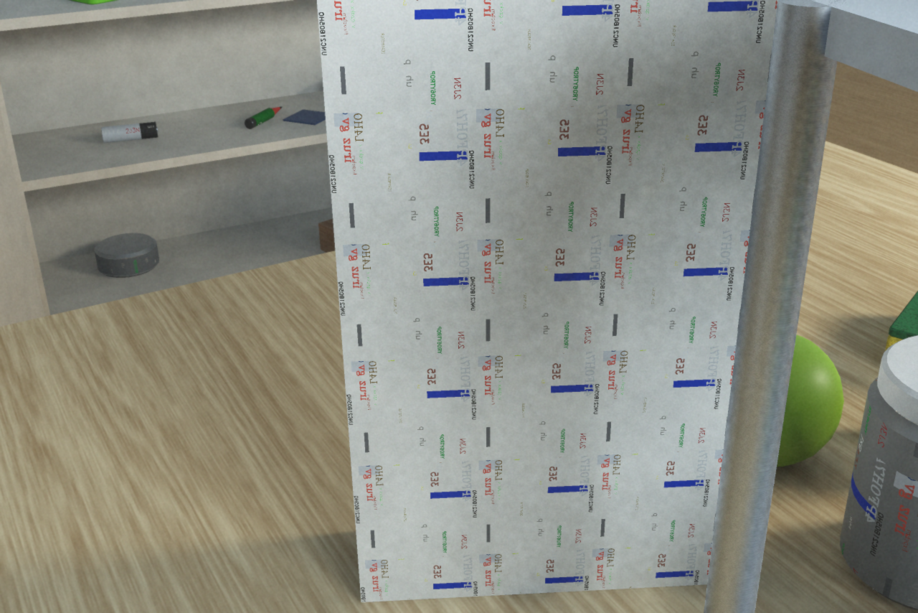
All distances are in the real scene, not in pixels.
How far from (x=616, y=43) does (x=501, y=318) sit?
0.119m

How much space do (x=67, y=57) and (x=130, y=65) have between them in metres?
0.084

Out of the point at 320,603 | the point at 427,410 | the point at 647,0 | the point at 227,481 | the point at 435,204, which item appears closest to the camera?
the point at 647,0

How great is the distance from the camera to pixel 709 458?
47.0 cm

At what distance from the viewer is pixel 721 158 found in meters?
0.406

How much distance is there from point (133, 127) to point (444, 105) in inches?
43.32

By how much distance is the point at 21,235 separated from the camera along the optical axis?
126.1cm

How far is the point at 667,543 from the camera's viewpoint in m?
0.491

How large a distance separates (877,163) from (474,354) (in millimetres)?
734

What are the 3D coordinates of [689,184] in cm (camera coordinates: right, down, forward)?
(9.0, -4.7, 41.0)

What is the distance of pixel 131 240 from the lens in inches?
58.87

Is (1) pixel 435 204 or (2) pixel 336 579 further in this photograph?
(2) pixel 336 579

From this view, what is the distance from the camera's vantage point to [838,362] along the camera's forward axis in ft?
2.265

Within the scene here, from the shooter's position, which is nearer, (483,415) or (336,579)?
(483,415)

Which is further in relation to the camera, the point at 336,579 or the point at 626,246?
the point at 336,579

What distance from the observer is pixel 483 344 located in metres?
0.437

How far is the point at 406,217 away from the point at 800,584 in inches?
10.48

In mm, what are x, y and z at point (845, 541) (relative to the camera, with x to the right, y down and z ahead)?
(187, 114, 509)

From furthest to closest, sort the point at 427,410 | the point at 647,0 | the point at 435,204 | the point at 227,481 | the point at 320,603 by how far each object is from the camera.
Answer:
1. the point at 227,481
2. the point at 320,603
3. the point at 427,410
4. the point at 435,204
5. the point at 647,0

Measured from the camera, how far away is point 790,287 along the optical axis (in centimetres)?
32.2

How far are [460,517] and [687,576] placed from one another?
11.6 cm

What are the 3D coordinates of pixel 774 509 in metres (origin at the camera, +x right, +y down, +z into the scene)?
(0.167, 0.107, 0.555)

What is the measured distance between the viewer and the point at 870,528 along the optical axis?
0.485 metres
